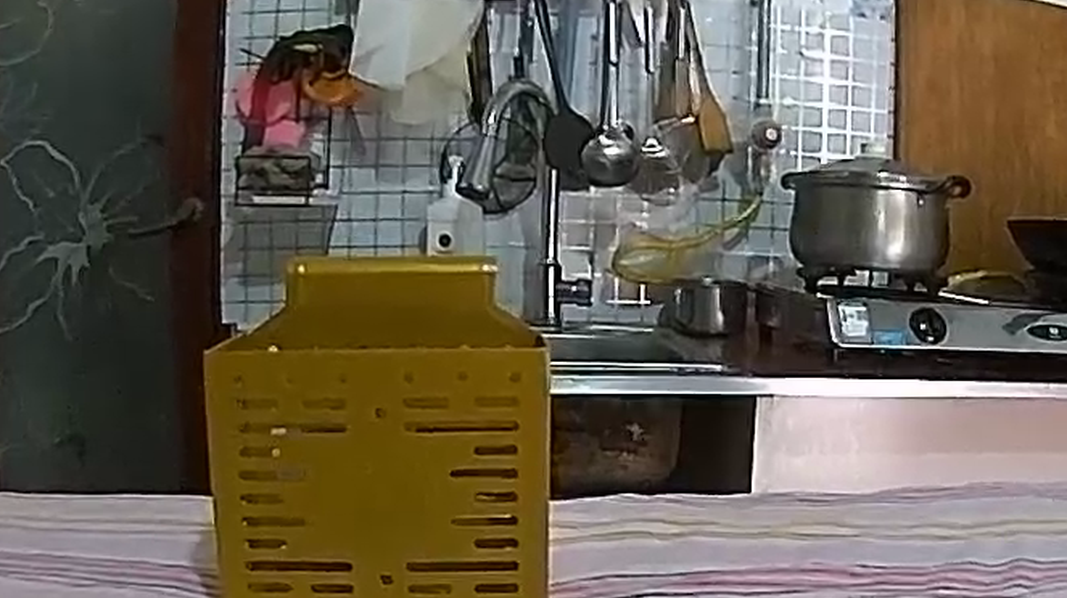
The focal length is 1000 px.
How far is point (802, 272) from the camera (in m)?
1.508
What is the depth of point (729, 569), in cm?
51.0
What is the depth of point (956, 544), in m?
0.549
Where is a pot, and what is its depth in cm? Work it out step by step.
Pixel: (863, 216)
Opposite edges: (793, 214), (949, 218)
Apparent size = sqrt((949 - 793)^2 + (218 - 214)^2) = 156 px
Actual size ≈ 23.3 cm
Depth = focal length * actual size / apparent size = 1000 * 23.3 / 156 = 149.4 cm
